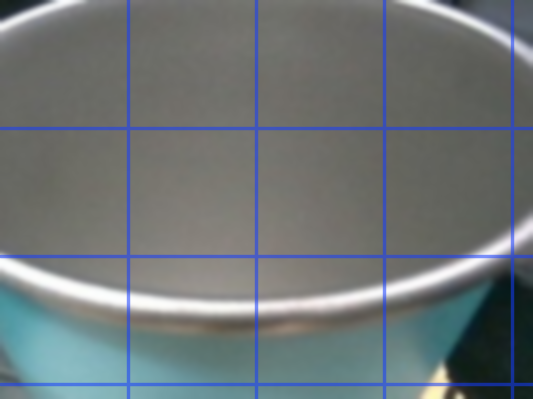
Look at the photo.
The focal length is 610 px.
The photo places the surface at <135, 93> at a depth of 11.3 centimetres.
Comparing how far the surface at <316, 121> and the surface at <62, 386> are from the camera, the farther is the surface at <316, 121>.
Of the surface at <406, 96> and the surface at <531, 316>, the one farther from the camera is the surface at <406, 96>.
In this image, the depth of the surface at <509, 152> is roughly 8.7 centimetres.
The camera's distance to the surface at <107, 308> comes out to 5.0 centimetres.
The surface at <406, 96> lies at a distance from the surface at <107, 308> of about 7.3 centimetres.
